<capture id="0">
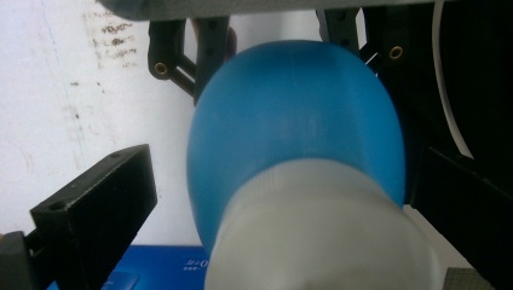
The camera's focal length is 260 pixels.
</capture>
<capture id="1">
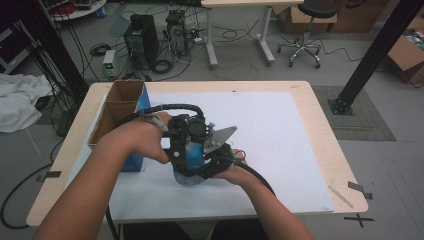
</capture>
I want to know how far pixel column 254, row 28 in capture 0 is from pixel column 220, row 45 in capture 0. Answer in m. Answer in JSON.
{"value_m": 0.145}
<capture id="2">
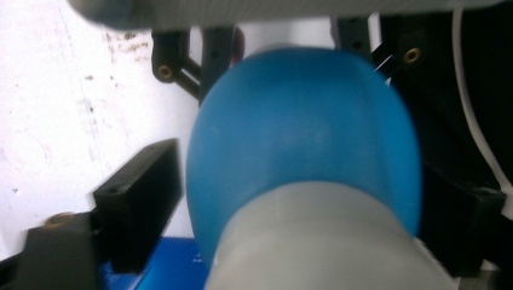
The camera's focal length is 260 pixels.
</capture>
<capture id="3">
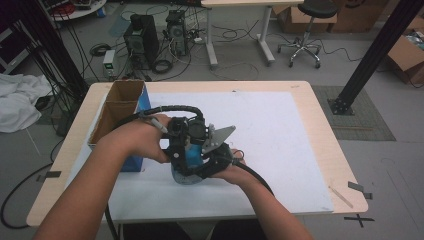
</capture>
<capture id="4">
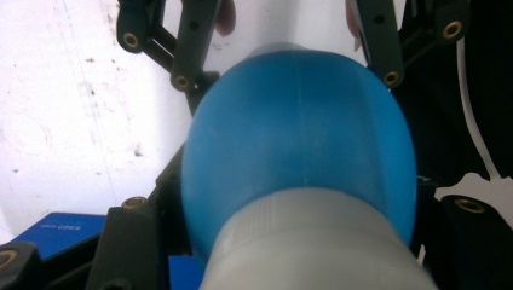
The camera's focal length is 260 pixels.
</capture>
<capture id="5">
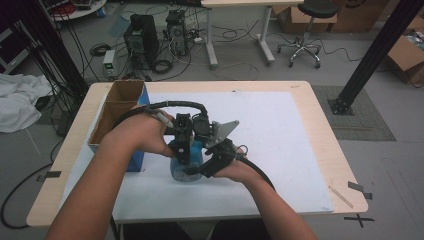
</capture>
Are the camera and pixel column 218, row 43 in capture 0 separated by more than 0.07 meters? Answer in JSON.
{"value": true}
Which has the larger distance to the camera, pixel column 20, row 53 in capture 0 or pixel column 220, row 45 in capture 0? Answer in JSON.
{"value": "pixel column 20, row 53 in capture 0"}
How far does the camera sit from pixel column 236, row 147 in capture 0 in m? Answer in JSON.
{"value_m": 0.082}
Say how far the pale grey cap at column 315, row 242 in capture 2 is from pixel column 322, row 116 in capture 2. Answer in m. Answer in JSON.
{"value_m": 0.032}
